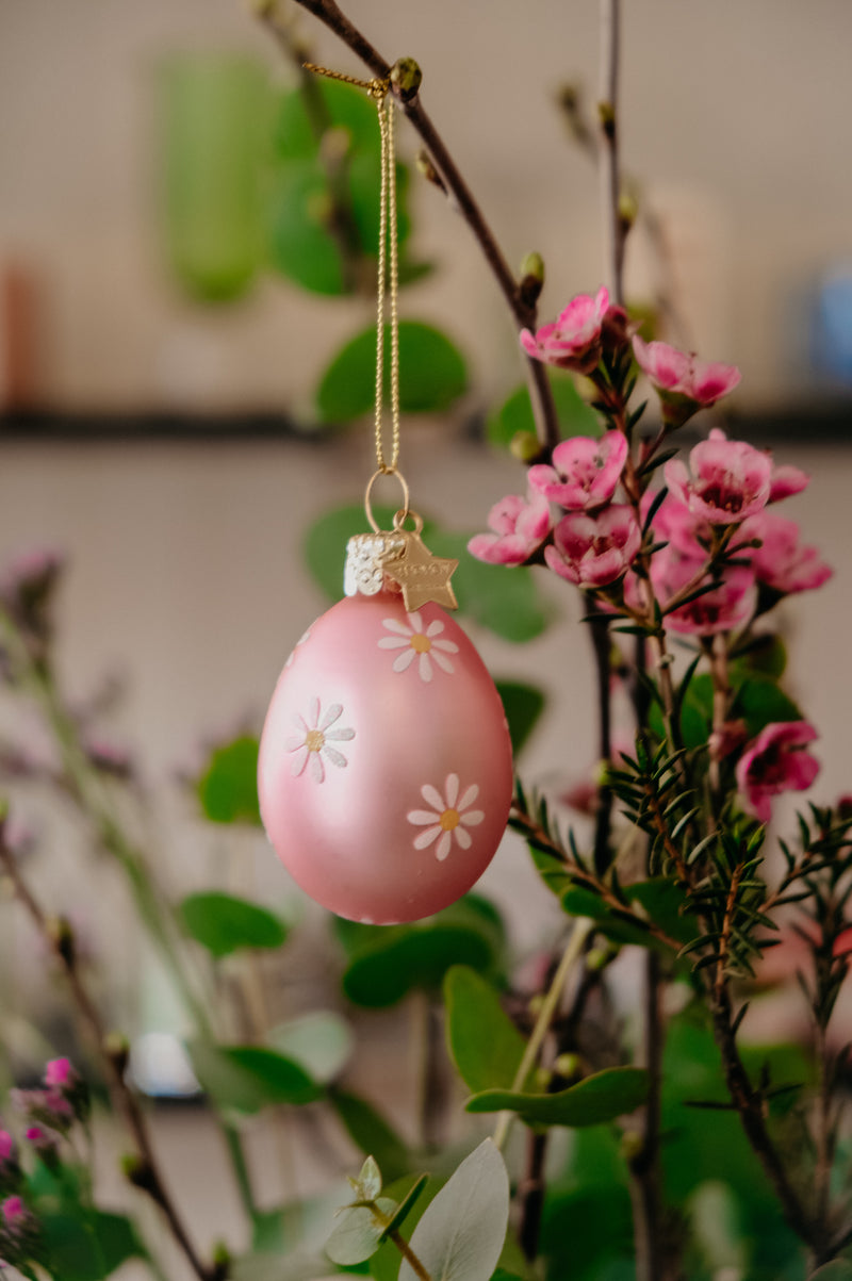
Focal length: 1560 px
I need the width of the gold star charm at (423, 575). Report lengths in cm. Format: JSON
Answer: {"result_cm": 1.2}
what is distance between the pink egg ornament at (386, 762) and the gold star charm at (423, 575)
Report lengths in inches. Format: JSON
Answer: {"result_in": 1.3}
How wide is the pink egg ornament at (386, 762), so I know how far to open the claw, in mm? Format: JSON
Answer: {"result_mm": 40}
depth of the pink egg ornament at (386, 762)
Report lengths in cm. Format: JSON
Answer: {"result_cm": 24.5}
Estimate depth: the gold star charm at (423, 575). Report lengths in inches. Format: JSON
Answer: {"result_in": 10.1}
